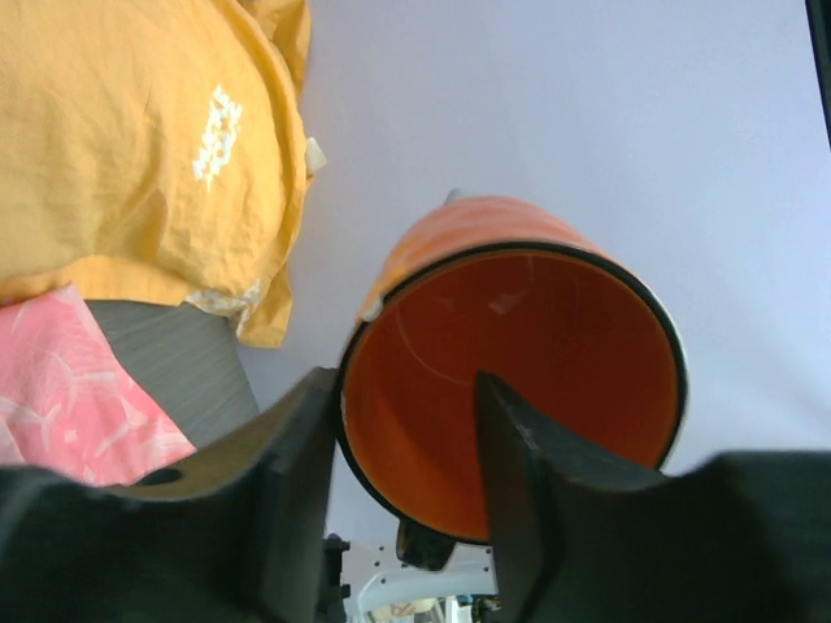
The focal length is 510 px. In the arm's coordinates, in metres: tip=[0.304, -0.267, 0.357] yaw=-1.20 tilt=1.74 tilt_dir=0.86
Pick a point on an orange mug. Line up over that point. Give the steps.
Orange mug: at (491, 286)
Where the gripper would land: (405, 376)
Offset right in the image ≈ 0.000 m
Offset up in the image ≈ 0.050 m
Image right, in the arm's axes = (cos(yaw), sin(yaw)) = (cos(-1.20), sin(-1.20)) = (0.362, -0.932)
Image up, in the arm's axes = (-sin(yaw), cos(yaw)) = (0.932, 0.362)
Move = offset right × image right + offset up × image up = 0.000 × (0.362, -0.932) + 0.050 × (0.932, 0.362) = (0.047, 0.018) m
New position = tip + move = (0.304, -0.267) + (0.047, 0.018) = (0.351, -0.249) m
Length of the move = √(0.047² + 0.018²) = 0.050 m
Lined up before the move (within 0.02 m)? 0.050 ≥ 0.02, so no
